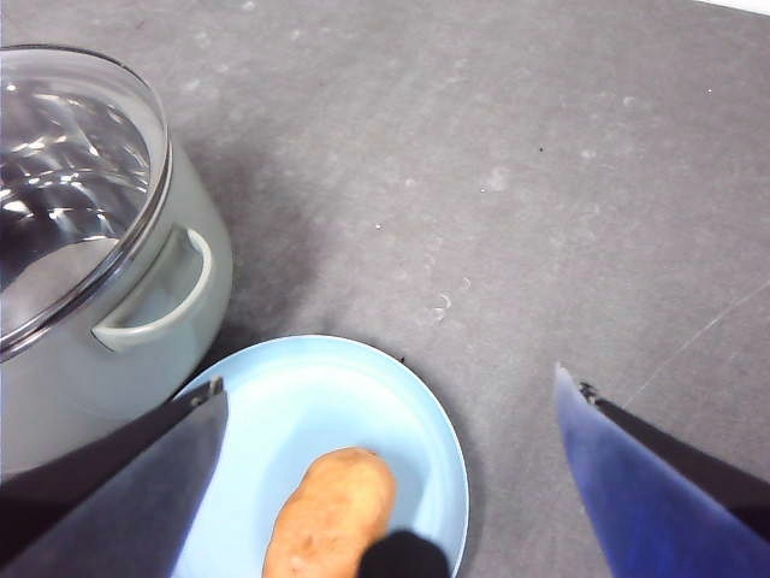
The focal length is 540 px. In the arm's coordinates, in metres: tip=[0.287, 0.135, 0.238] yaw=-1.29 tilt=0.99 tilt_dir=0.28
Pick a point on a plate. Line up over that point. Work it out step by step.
Plate: pixel (300, 397)
Spot straight below the gripper: (388, 552)
Error right in the picture ~ -0.061 m
Error up in the picture ~ 0.095 m
Picture right, in the arm's axes = (cos(yaw), sin(yaw)) = (cos(-1.29), sin(-1.29)) = (0.277, -0.961)
Picture up, in the arm's axes = (-sin(yaw), cos(yaw)) = (0.961, 0.277)
Move = error right * picture right + error up * picture up = -0.061 * (0.277, -0.961) + 0.095 * (0.961, 0.277) = (0.074, 0.085) m
New position = tip + move = (0.287, 0.135) + (0.074, 0.085) = (0.361, 0.220) m
Length of the move = sqrt(0.074**2 + 0.085**2) = 0.113 m
Lined up to begin with (within 0.02 m)? 0.113 >= 0.02, so no
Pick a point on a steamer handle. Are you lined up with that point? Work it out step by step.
Steamer handle: pixel (163, 295)
Spot straight below the gripper: (388, 552)
Error right in the picture ~ -0.123 m
Error up in the picture ~ 0.110 m
Picture right, in the arm's axes = (cos(yaw), sin(yaw)) = (cos(-1.29), sin(-1.29)) = (0.277, -0.961)
Picture up, in the arm's axes = (-sin(yaw), cos(yaw)) = (0.961, 0.277)
Move = error right * picture right + error up * picture up = -0.123 * (0.277, -0.961) + 0.110 * (0.961, 0.277) = (0.072, 0.149) m
New position = tip + move = (0.287, 0.135) + (0.072, 0.149) = (0.359, 0.284) m
Length of the move = sqrt(0.072**2 + 0.149**2) = 0.165 m
Lined up (within 0.02 m)? 0.165 >= 0.02, so no
